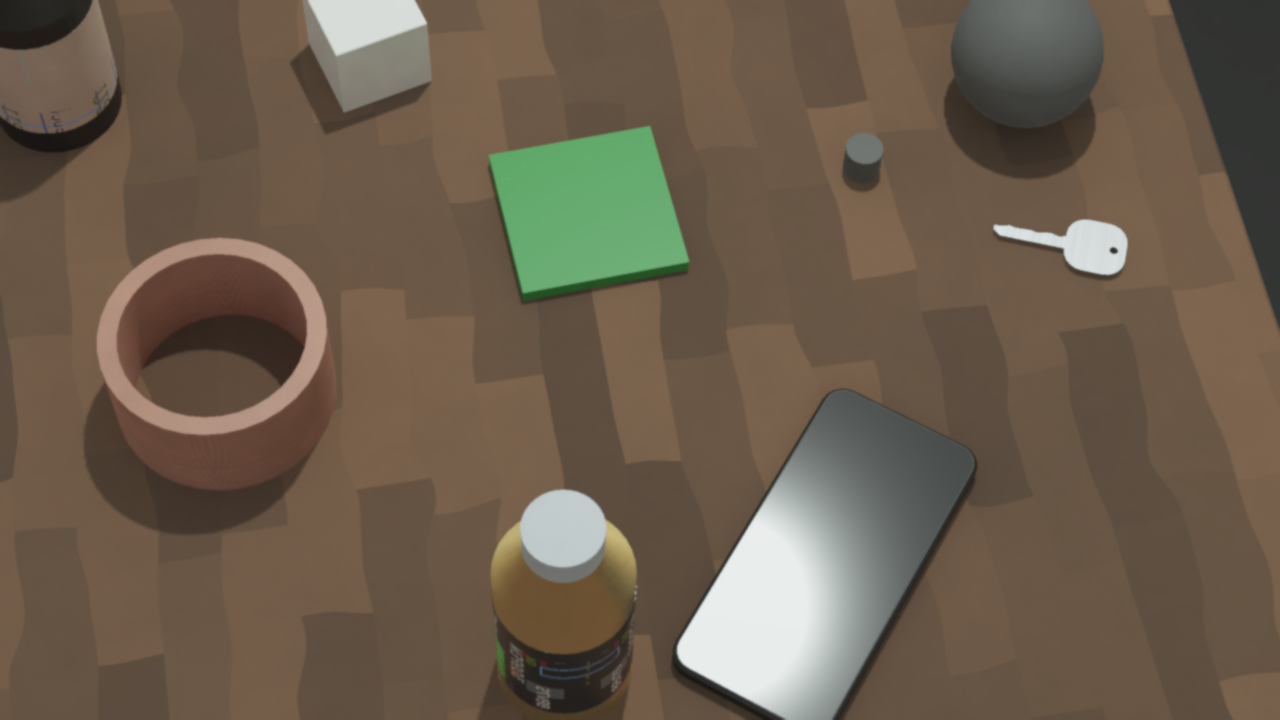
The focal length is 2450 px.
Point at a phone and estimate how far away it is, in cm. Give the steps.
Location: (825, 561)
Edge pixels: (749, 519), (902, 605)
Span in pixels = sqrt((902 - 749)**2 + (605 - 519)**2) = 176 px
Actual span ~ 7.0 cm
Distance from the camera = focal length * actual span / span in pixels = 2450 * 7.0 / 176 = 97.4 cm
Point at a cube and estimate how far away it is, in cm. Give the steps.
Location: (368, 47)
Edge pixels: (316, 57), (427, 39)
Span in pixels = sqrt((427 - 316)**2 + (57 - 39)**2) = 112 px
Actual span ~ 5.1 cm
Distance from the camera = focal length * actual span / span in pixels = 2450 * 5.1 / 112 = 111.6 cm
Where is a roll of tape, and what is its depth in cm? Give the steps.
Location: (194, 297)
Edge pixels: (190, 242), (245, 486)
Span in pixels = sqrt((245 - 190)**2 + (486 - 242)**2) = 250 px
Actual span ~ 10.2 cm
Distance from the camera = focal length * actual span / span in pixels = 2450 * 10.2 / 250 = 100.0 cm
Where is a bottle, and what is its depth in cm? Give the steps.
Location: (564, 610)
Edge pixels: (493, 605), (634, 605)
Span in pixels = 634 - 493 = 141 px
Actual span ~ 5.1 cm
Distance from the camera = focal length * actual span / span in pixels = 2450 * 5.1 / 141 = 88.6 cm
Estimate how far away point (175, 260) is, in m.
0.999
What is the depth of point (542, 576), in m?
0.864
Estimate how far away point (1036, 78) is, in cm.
105.0
